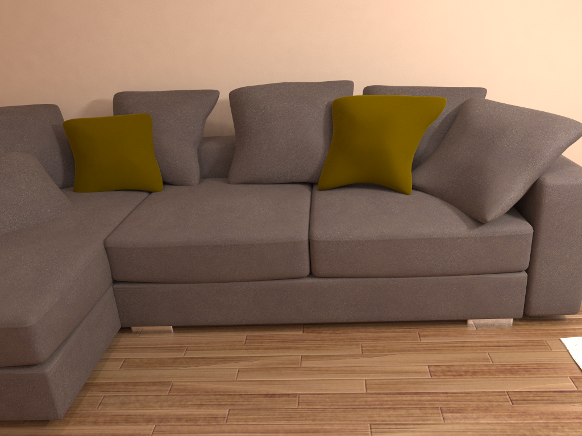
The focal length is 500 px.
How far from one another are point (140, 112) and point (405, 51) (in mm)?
1789

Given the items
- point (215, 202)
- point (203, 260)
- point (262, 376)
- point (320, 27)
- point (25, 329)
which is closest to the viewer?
point (25, 329)

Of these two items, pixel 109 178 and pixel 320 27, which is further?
pixel 320 27

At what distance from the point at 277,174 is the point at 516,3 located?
1910 millimetres

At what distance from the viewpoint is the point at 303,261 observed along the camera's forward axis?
2402 mm

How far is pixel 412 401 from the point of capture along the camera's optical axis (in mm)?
2064

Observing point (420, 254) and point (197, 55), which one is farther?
point (197, 55)

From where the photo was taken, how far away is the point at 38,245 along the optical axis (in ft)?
7.71

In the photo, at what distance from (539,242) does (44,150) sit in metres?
2.81

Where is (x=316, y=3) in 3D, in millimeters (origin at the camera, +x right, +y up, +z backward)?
(166, 1406, -3303)

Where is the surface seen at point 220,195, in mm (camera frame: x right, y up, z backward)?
(-395, 126, -2833)

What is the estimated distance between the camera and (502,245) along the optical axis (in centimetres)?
230

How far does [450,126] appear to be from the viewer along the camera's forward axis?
2.81 m

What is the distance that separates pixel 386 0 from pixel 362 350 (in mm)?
2243

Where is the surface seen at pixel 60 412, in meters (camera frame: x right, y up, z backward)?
(-0.92, -0.78, -2.02)

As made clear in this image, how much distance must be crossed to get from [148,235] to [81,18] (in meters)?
1.90

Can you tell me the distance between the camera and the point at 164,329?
2.64 m

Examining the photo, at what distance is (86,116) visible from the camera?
3.69 m

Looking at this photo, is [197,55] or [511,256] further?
[197,55]

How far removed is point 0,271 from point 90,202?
81 centimetres

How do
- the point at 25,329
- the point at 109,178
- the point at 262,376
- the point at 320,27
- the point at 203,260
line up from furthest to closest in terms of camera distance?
the point at 320,27
the point at 109,178
the point at 203,260
the point at 262,376
the point at 25,329

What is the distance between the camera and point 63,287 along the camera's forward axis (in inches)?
81.8

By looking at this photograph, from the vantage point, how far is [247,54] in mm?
3452
